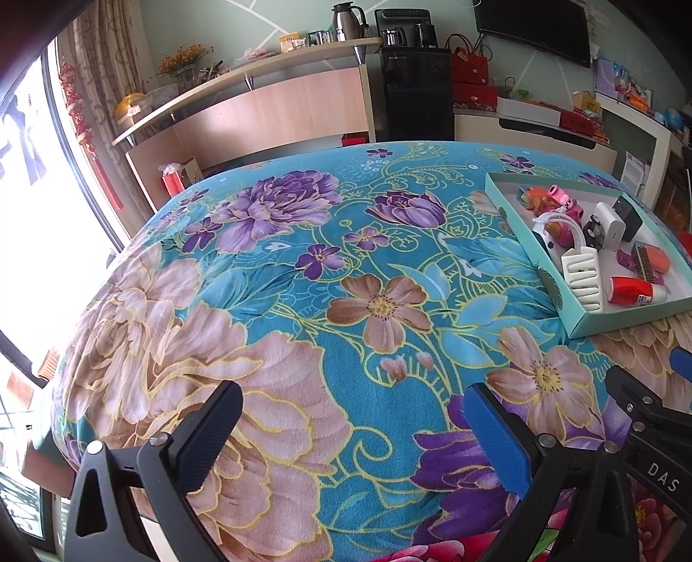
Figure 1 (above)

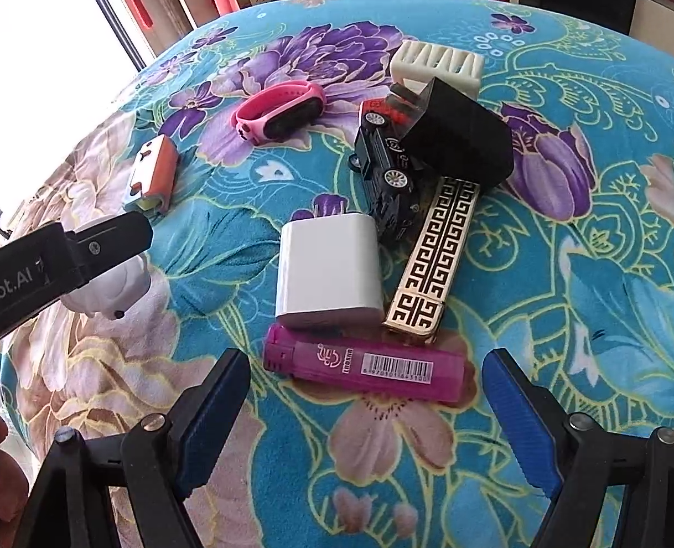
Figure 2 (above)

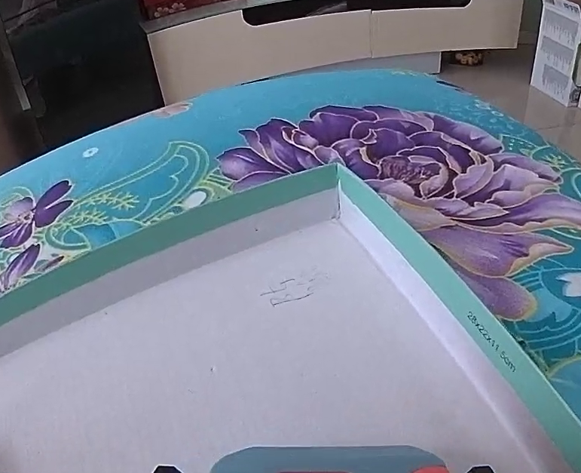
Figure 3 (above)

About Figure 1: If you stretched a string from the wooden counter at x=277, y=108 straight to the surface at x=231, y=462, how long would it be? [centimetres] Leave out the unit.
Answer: 159.1
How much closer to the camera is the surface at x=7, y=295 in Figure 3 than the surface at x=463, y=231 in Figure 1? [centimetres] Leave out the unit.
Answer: 6.3
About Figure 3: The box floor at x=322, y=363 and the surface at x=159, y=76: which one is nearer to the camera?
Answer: box floor at x=322, y=363
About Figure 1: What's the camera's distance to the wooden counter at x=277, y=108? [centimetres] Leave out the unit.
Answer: 113.5
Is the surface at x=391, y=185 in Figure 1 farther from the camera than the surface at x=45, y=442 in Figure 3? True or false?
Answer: true
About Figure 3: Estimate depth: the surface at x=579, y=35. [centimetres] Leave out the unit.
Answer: 122.2
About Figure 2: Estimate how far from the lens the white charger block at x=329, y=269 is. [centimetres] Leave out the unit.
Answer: 12.9
